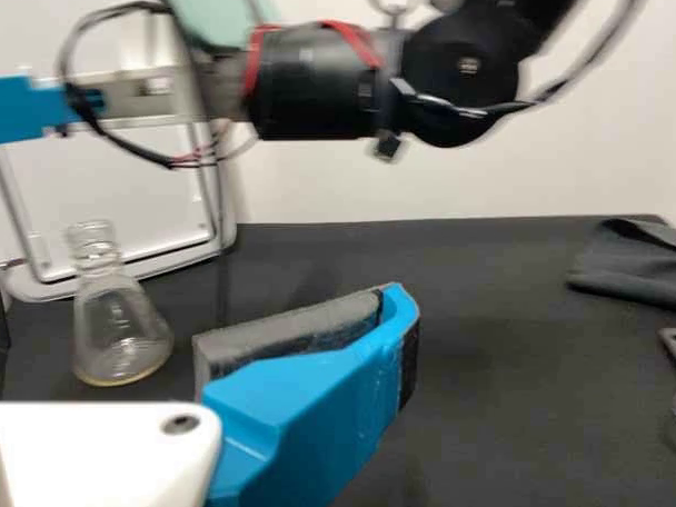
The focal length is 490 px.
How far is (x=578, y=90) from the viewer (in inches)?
24.84

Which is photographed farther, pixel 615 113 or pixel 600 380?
pixel 615 113

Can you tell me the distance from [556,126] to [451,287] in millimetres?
287

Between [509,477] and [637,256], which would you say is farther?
[637,256]

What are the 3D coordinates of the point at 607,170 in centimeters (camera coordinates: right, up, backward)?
(35.3, 10.9, -66.3)

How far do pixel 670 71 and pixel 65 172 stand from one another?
0.719 metres

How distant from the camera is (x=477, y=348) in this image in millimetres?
419

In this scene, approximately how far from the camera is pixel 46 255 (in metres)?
0.579

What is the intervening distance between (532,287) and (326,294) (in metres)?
0.211

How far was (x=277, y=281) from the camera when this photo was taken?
0.577 metres

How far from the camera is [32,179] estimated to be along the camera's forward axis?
555 millimetres

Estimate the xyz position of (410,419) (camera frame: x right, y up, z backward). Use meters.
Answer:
(0.051, -0.116, -0.350)

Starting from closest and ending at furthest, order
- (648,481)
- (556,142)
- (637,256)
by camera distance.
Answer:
(648,481), (637,256), (556,142)

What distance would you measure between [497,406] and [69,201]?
50.6cm

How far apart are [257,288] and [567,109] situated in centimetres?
45.0

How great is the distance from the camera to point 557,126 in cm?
65.1

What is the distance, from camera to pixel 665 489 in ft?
0.927

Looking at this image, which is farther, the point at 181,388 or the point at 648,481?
the point at 181,388

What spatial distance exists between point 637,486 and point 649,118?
50.6 centimetres

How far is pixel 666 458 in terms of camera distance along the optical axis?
0.302 metres

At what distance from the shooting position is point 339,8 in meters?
0.621

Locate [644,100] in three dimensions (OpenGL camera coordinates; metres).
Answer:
(0.376, 0.188, -0.623)

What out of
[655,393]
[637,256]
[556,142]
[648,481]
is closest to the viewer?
[648,481]
